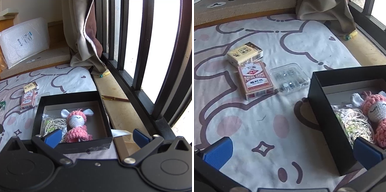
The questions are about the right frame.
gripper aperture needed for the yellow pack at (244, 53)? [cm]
8.0 centimeters

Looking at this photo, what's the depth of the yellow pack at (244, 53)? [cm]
41.3 centimeters

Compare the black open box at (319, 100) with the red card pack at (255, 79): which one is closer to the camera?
The black open box

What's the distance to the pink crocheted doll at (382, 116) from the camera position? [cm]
30.6 centimeters

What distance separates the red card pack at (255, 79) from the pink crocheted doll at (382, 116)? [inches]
10.3 inches

